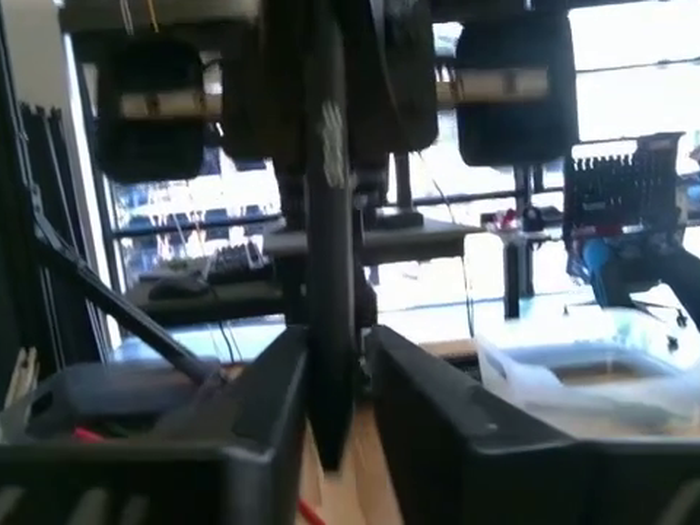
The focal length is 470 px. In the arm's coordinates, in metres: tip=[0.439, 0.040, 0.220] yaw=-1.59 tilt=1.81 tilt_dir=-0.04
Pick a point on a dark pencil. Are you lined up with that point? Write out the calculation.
Dark pencil: pixel (330, 279)
Spot straight below the gripper: (344, 343)
Gap right in the image ≈ -0.003 m
Gap up in the image ≈ -0.006 m (as if seen from straight overhead; perspective puts the point's pixel above the landing spot)
Image right, in the arm's axes = (cos(yaw), sin(yaw)) = (cos(-1.59), sin(-1.59)) = (-0.019, -1.000)
Image up, in the arm's axes = (-sin(yaw), cos(yaw)) = (1.000, -0.019)
Move = gap right × image right + gap up × image up = -0.003 × (-0.019, -1.000) + (-0.006) × (1.000, -0.019) = (-0.006, 0.003) m
Goal = tip + move = (0.439, 0.040) + (-0.006, 0.003) = (0.433, 0.043) m
Length of the move = √((-0.006)² + 0.003²) = 0.007 m
Lined up (within 0.02 m)? 0.007 < 0.02, so yes
